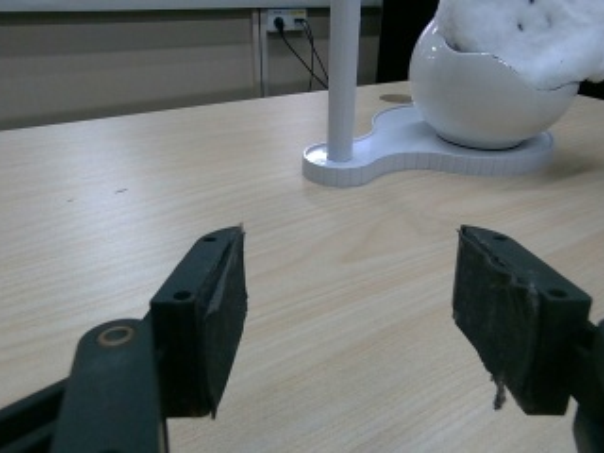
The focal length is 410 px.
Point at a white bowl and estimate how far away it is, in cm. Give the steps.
Position in the image: (482, 108)
Opposite edges: (410, 68), (549, 127)
Size in pixels = sqrt((549 - 410)**2 + (127 - 68)**2) = 151 px
True size ~ 11.9 cm
Distance from the camera = focal length * true size / size in pixels = 410 * 11.9 / 151 = 32.3 cm
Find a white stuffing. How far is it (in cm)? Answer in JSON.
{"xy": [553, 36], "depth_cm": 31.2}
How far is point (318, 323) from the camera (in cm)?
18.3
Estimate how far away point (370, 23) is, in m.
1.696
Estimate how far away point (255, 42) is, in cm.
151.9
